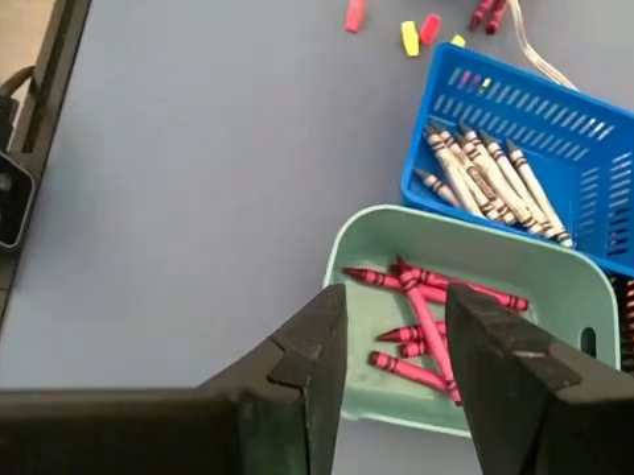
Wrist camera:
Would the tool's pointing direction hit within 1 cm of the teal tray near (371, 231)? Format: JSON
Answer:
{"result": false}
